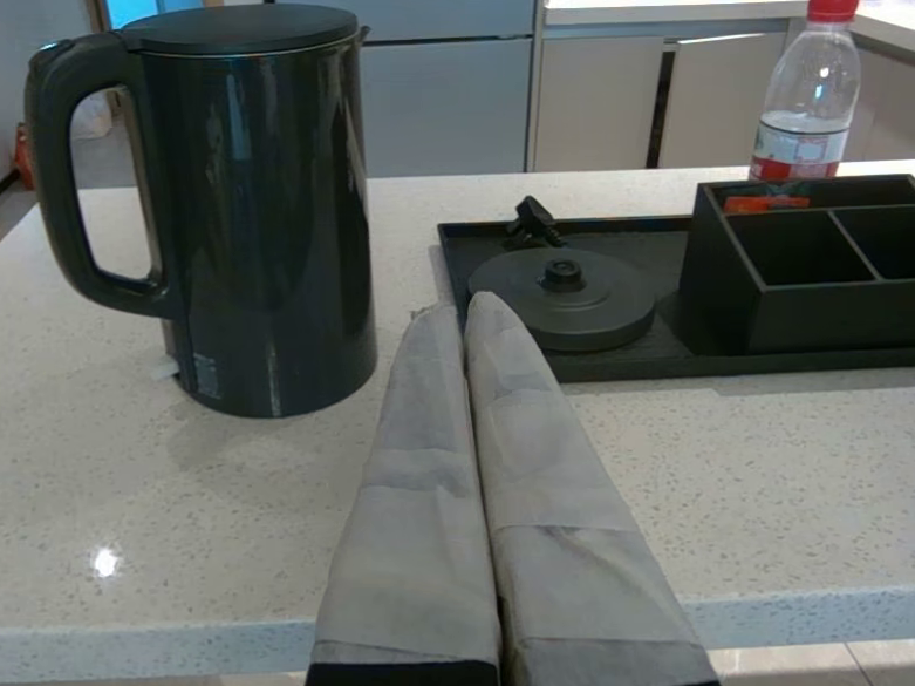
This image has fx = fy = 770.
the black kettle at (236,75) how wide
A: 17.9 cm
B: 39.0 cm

A

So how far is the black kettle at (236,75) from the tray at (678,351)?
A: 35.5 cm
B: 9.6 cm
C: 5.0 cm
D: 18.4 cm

A

